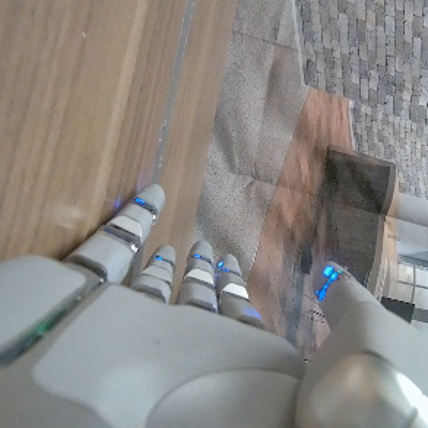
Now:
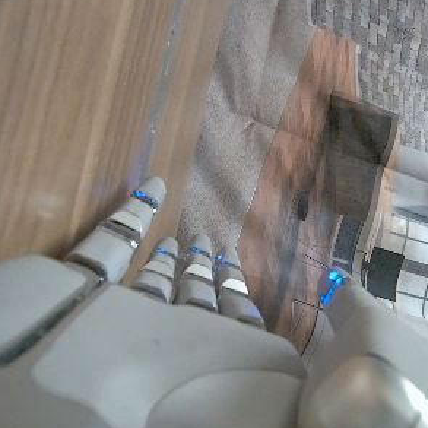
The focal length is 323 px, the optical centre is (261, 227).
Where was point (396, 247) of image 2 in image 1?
[405, 296]
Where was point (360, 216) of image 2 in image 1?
[365, 267]
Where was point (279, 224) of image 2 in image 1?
[283, 279]
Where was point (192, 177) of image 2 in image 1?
[194, 238]
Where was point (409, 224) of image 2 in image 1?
[416, 271]
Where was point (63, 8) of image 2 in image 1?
[41, 172]
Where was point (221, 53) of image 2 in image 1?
[219, 118]
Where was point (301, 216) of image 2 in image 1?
[305, 270]
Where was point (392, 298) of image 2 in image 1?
hidden
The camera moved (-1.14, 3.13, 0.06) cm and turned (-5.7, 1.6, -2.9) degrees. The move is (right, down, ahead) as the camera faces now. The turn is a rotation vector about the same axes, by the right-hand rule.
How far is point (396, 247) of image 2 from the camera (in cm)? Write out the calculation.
Same point in image 1: (405, 296)
Lens distortion: small, but non-square pixels can throw off triangulation
Estimated depth ~ 54.8 cm
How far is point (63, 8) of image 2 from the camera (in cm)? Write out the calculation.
Same point in image 1: (41, 172)
Lens distortion: small, but non-square pixels can throw off triangulation
Estimated depth ~ 9.7 cm
